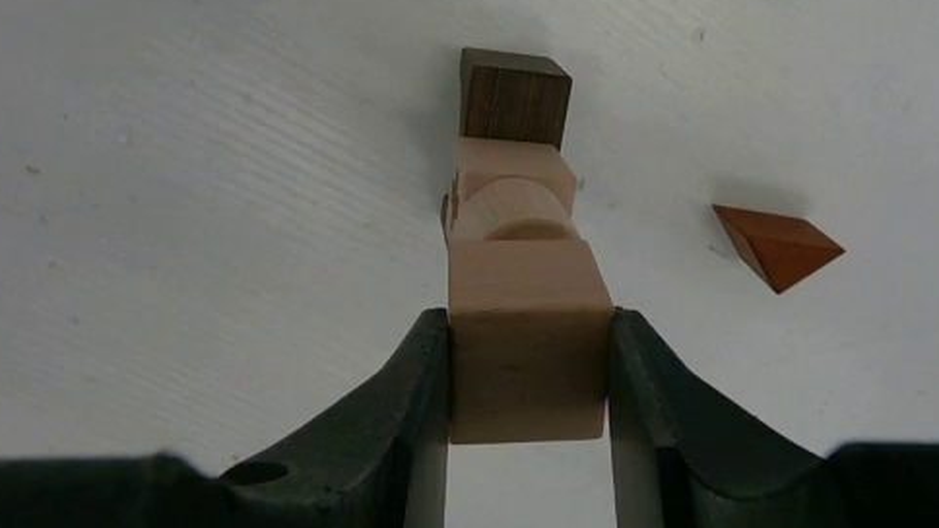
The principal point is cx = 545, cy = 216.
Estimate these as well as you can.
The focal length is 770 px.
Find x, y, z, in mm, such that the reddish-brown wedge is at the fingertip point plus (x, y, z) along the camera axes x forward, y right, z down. (105, 79, -7)
